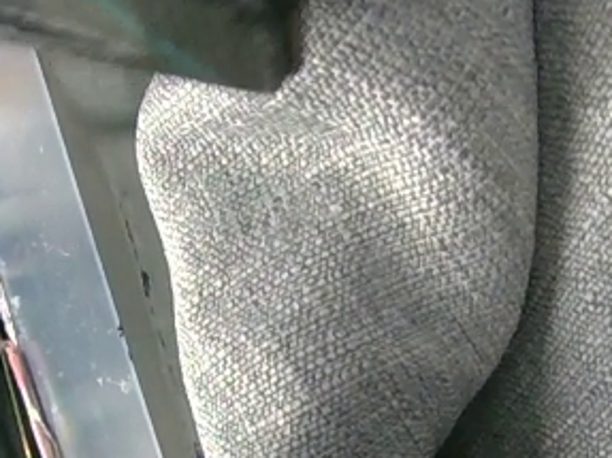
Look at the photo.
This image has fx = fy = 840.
camera depth of the spot at pixel (148, 282):
27.1 centimetres
the spot at pixel (116, 211) or the spot at pixel (205, 350) farther away:
the spot at pixel (116, 211)
camera depth of the spot at pixel (203, 299):
10.9 centimetres
the spot at pixel (470, 337) depth:
10.3 centimetres
lens-to-spot at pixel (404, 126) distance:
9.3 centimetres
